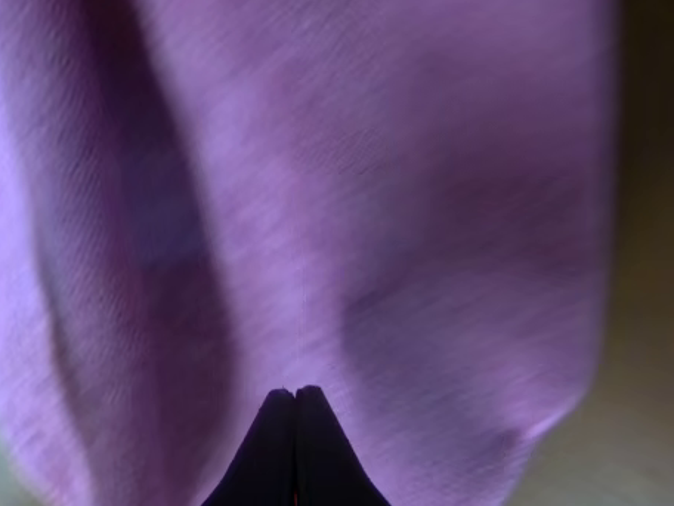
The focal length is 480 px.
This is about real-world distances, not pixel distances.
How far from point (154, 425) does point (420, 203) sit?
0.105 m

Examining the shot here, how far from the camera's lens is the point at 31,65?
11.0 cm

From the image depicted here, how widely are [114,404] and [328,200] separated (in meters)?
0.090

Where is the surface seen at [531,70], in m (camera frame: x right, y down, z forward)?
(0.046, -0.044, 0.119)

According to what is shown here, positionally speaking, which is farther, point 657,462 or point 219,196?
point 657,462

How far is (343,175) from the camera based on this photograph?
0.127 m

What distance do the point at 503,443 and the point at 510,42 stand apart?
111 mm

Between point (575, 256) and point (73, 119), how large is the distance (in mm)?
138

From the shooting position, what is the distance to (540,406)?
147mm

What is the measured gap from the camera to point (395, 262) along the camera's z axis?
13.4 centimetres

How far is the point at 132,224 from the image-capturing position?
0.129 meters

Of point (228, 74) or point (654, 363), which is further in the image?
point (654, 363)

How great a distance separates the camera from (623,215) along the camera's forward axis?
13.3 centimetres

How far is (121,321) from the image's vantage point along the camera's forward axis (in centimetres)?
13.4

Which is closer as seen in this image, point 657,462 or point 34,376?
point 34,376

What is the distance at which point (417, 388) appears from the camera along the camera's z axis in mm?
143

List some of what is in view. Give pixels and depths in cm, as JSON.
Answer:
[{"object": "cloth", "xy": [410, 207], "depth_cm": 13.0}]

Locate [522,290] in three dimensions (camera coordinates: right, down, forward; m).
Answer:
(0.051, 0.010, 0.138)
